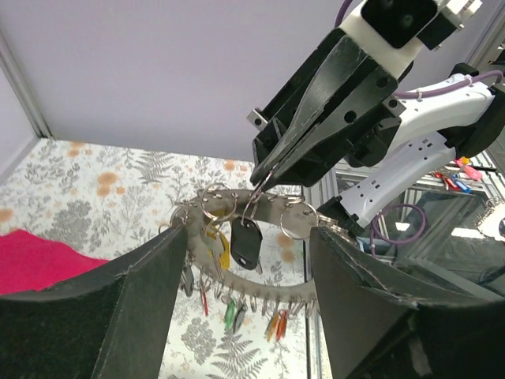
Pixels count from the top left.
the depth move for the red cloth at (34, 262) to reach the yellow key tag at (213, 233), relative to the camera, is closer
compared to the red cloth at (34, 262), the black key at (246, 236) is more to the right in this shot.
To reach the red cloth at (34, 262), the yellow key tag at (213, 233) would have to move horizontally in the image, toward the left.
the depth move for the black key at (246, 236) to reach the red cloth at (34, 262), relative to the camera, is farther
